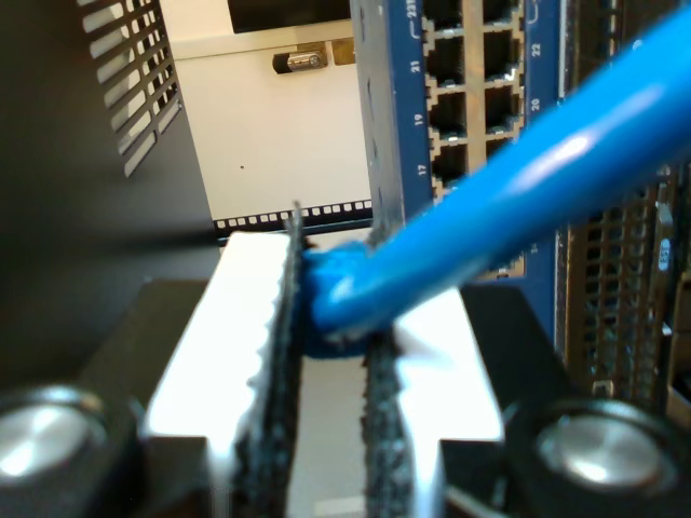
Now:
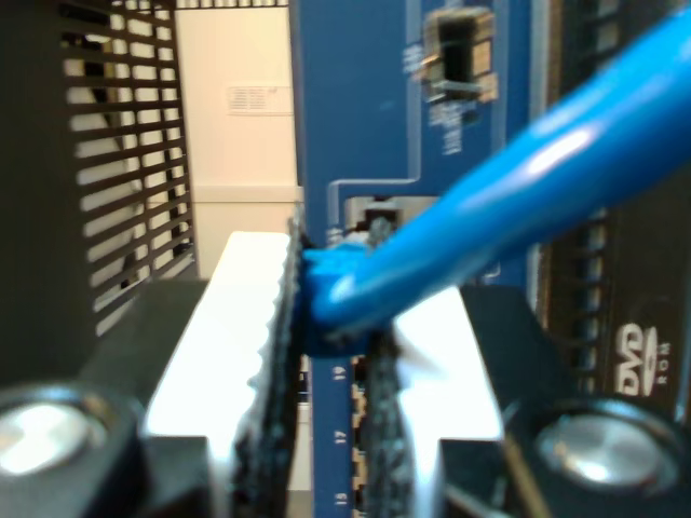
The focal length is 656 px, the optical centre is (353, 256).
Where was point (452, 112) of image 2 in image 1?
out of view
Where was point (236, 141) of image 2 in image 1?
out of view
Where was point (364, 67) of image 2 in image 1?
out of view
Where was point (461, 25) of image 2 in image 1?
out of view
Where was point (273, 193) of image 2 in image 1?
[215, 48]
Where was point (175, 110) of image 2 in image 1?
out of view
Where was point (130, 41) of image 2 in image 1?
out of view
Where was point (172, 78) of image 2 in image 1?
out of view
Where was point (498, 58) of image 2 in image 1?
out of view
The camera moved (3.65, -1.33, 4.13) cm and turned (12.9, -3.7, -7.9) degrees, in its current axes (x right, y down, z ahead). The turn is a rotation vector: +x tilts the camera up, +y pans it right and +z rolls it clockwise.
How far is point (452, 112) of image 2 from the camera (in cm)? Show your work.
Match in image 1: out of view, so can't triangulate
Estimated depth ≈ 12.5 cm
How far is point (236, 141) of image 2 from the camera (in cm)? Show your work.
Match in image 1: out of view, so can't triangulate
Estimated depth ≈ 274.1 cm
